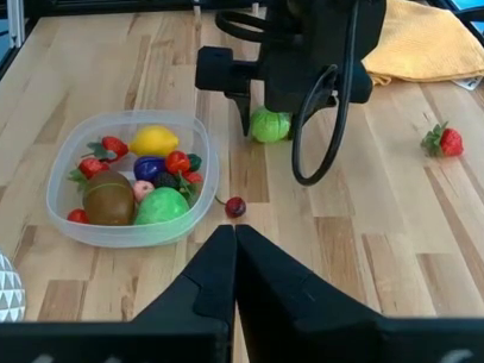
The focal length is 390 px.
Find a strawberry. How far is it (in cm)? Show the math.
Pixel: (440, 143)
Opposite edges: (442, 124), (442, 155)
Size in the image = 155 − 124 = 31 px
True size ≈ 3.5 cm
Depth = focal length × true size / size in the image = 390 × 3.5 / 31 = 44.0 cm
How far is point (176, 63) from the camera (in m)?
0.598
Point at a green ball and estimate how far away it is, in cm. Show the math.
Pixel: (163, 207)
Opposite edges: (138, 210), (185, 199)
Size in the image = √((185 − 138)² + (210 − 199)²) = 48 px
True size ≈ 4.6 cm
Depth = focal length × true size / size in the image = 390 × 4.6 / 48 = 37.4 cm
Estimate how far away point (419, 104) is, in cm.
50.4
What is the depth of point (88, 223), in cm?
38.7
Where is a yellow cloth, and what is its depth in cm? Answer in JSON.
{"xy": [427, 50], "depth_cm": 53.7}
